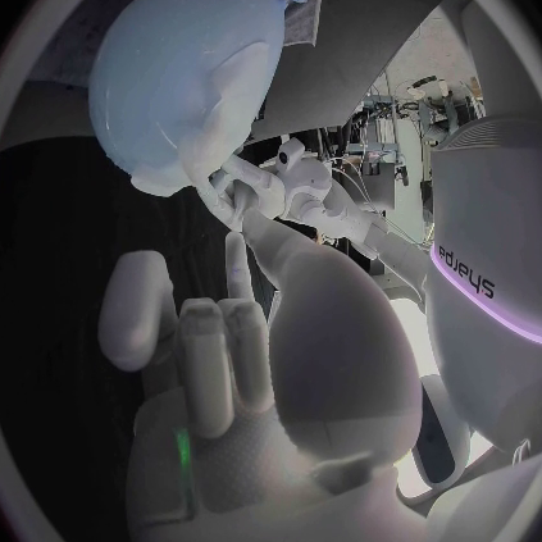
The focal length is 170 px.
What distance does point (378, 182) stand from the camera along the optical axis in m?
1.199

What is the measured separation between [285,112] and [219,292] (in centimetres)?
118.6

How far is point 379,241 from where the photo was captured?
446 millimetres

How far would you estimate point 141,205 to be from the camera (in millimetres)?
608

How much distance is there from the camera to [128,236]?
543mm

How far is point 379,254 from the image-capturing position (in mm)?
456

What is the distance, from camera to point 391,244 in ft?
1.415

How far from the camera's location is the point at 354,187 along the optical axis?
122.9cm

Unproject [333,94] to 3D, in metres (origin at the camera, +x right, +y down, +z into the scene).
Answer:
(0.161, -0.376, 0.349)

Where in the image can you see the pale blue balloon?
(178, 72)

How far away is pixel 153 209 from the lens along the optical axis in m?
0.680

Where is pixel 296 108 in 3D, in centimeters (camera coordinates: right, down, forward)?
(7.3, -38.6, 42.3)

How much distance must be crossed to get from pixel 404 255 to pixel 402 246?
0.87 inches
